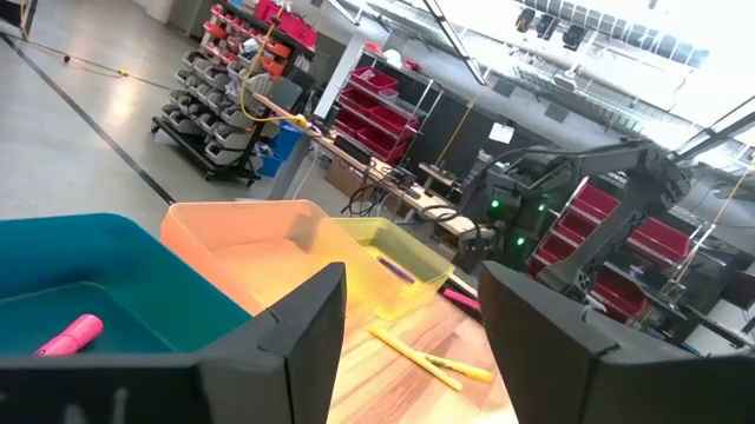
Projected onto the approach axis, the distance from the fingertips to the yellow marker @ 392,340 comes to 31.7 centimetres.
The separation between the fingertips and the pink marker @ 85,329 measures 27.5 centimetres.
To aim directly at the yellow marker @ 392,340, the end effector must shift, in its own camera frame, down.
